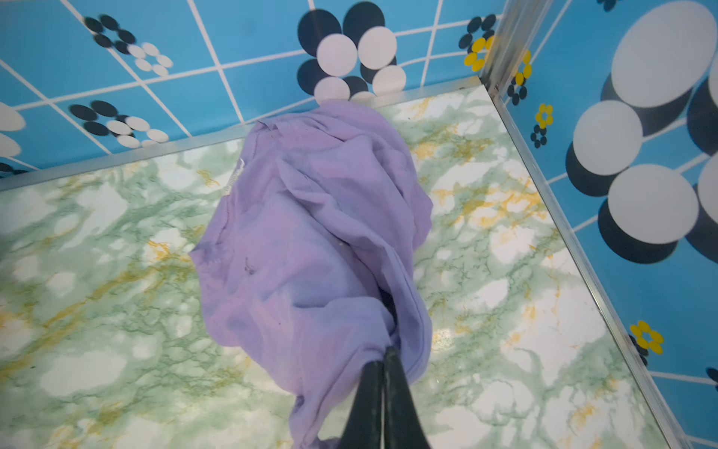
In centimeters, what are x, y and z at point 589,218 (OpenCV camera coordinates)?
(27.4, 0.1, 32.7)

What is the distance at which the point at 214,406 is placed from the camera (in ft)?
0.820

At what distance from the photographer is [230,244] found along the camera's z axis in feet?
0.956

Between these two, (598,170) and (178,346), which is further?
(598,170)

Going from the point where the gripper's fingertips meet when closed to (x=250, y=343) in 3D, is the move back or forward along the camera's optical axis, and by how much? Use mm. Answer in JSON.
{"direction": "forward", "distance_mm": 147}

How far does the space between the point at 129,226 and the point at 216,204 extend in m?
0.109

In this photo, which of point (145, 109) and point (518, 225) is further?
point (145, 109)

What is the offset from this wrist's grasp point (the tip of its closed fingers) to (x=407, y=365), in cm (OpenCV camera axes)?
(2.2, 5.2, 9.1)

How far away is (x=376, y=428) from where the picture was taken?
61 millimetres

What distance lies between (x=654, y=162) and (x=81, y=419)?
0.614 metres

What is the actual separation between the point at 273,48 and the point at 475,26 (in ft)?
0.906

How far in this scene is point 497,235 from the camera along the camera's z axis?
0.306 meters

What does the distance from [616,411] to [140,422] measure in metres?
0.464

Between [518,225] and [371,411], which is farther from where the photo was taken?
[518,225]

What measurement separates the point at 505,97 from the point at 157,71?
504 millimetres

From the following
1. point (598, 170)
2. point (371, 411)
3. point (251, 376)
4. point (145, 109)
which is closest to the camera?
point (371, 411)

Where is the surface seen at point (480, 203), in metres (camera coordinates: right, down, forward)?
(0.130, -0.017, 0.321)

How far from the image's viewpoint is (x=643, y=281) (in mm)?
280

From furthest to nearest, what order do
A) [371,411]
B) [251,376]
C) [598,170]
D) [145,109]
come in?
[145,109]
[598,170]
[251,376]
[371,411]

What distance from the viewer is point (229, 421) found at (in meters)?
0.245

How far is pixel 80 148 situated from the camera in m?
0.368

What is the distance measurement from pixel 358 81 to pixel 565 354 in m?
0.416

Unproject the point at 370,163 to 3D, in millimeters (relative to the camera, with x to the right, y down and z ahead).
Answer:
(-9, -56, 274)

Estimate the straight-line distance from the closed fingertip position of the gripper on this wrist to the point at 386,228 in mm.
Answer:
172

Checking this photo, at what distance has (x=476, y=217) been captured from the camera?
1.030ft

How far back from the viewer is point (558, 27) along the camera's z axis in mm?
313

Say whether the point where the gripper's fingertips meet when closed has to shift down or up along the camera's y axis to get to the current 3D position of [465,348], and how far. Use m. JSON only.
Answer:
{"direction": "down", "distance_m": 0.078}
